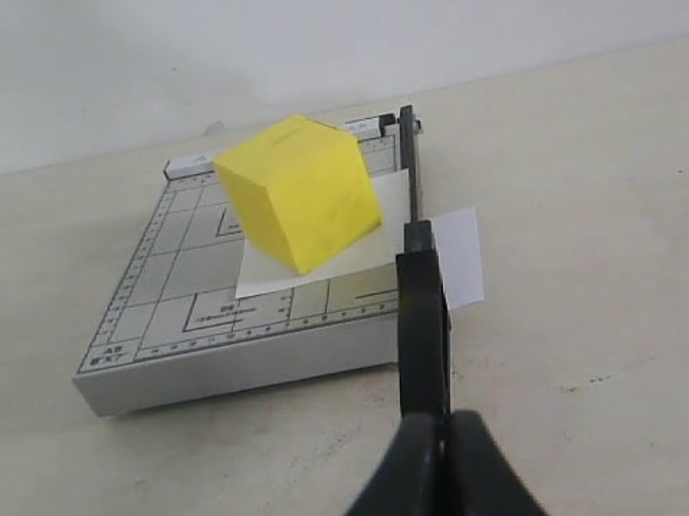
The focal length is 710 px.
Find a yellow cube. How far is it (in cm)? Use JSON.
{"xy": [295, 180], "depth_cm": 37.1}
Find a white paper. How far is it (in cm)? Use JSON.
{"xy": [263, 275], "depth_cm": 40.2}
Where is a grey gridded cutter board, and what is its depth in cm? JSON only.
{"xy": [174, 339], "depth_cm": 37.1}
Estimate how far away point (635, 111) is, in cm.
54.6
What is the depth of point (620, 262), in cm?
40.9
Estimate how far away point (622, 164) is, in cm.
49.0
